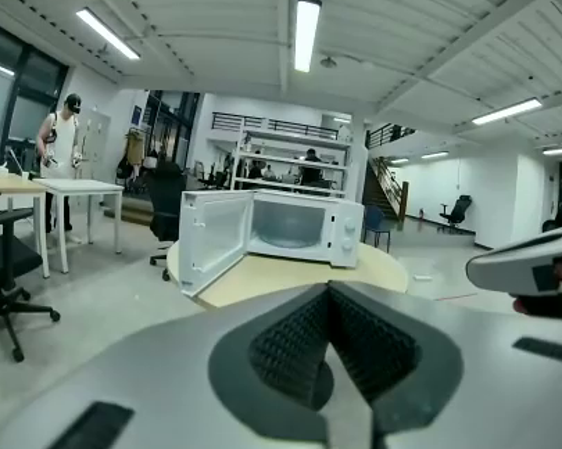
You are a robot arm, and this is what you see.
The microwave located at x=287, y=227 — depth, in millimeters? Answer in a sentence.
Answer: Measured from the camera, the microwave located at x=287, y=227 is 1000 mm away.
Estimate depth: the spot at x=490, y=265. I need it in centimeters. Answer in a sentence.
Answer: Looking through the camera, the spot at x=490, y=265 is about 11.0 cm away.
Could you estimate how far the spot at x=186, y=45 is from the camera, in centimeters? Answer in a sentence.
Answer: Looking through the camera, the spot at x=186, y=45 is about 234.4 cm away.
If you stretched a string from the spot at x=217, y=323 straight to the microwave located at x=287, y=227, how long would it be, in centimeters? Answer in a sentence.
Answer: Taking depth into account, the spot at x=217, y=323 and the microwave located at x=287, y=227 are 92.2 cm apart.
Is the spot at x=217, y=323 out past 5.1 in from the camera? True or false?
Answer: false
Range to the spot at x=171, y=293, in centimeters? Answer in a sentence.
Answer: The spot at x=171, y=293 has a depth from the camera of 186.3 cm.
